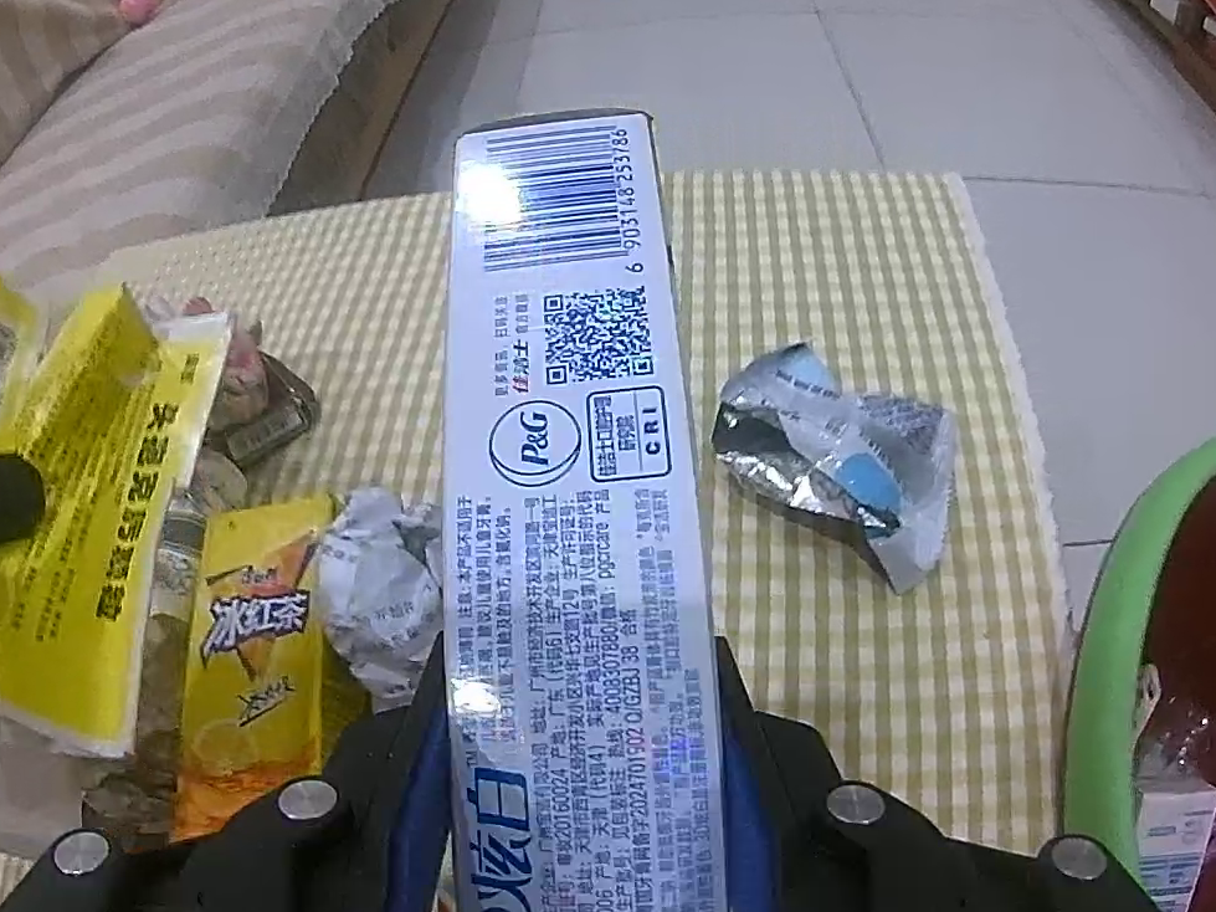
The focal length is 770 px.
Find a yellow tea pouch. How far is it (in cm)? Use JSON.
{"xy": [257, 629], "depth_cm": 23.2}
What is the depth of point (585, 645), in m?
0.098
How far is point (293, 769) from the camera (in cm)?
20.4
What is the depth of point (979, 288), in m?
0.298
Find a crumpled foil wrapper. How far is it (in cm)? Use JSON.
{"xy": [829, 444], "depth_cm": 23.0}
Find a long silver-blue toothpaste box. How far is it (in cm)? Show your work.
Location: (567, 379)
Edge pixels: (439, 587), (709, 572)
Apparent span = √((709 - 439)² + (587 - 572)²) = 270 px
Actual span ≈ 3.7 cm
Distance from the camera = focal length · actual span / apparent span = 770 · 3.7 / 270 = 10.6 cm
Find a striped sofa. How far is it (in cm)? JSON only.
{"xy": [21, 46], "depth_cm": 81.5}
